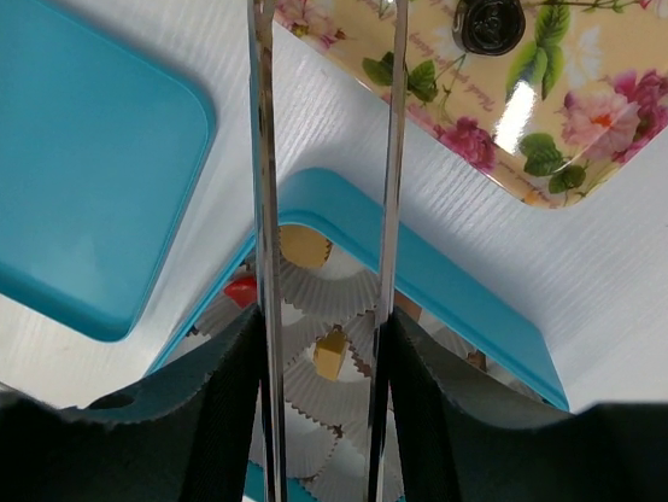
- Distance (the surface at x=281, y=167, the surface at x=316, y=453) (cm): 19
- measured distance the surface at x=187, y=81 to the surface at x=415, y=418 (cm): 20
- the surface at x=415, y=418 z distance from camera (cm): 9
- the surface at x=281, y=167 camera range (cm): 25
